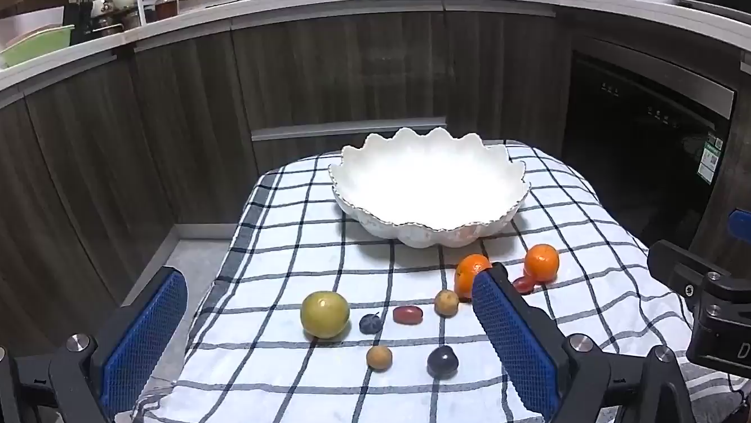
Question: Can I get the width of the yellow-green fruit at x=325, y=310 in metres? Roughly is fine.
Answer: 0.04 meters.

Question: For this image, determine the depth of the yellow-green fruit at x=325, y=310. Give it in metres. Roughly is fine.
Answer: 0.29 meters.

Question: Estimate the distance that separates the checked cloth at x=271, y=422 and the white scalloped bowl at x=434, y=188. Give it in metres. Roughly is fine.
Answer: 0.41 meters.

